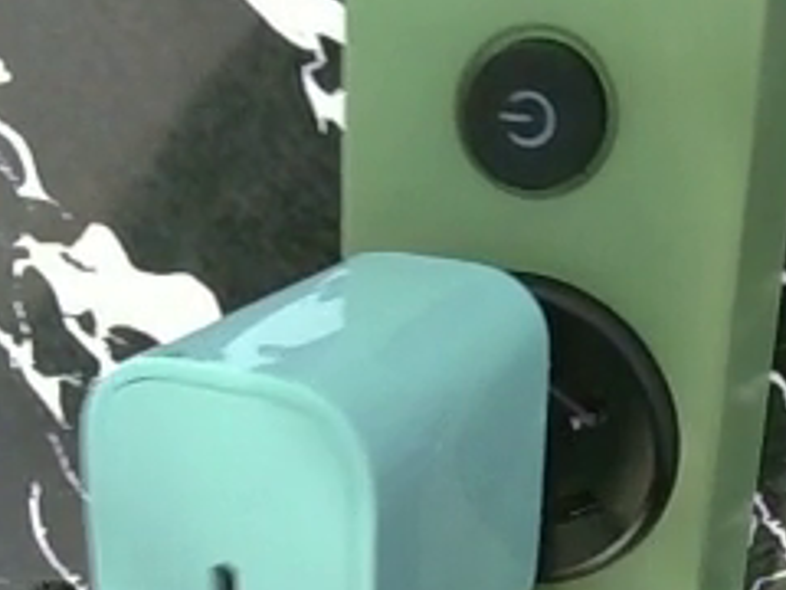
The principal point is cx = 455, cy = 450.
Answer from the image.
Input: Give the 3D coordinates of the socket relative to the camera origin, in cm, with the axis convention x right, y down, z forward.
Output: [2.5, -3.1, 12.7]
Input: camera frame is x right, y down, z forward. where is the teal plug, in cm?
Output: [-1.1, 0.7, 10.2]
Input: From the gripper camera's point of view, where exactly is the round power button? Please answer with x, y, z in cm using the axes x right, y down, z forward.
Output: [0.8, -3.5, 13.2]
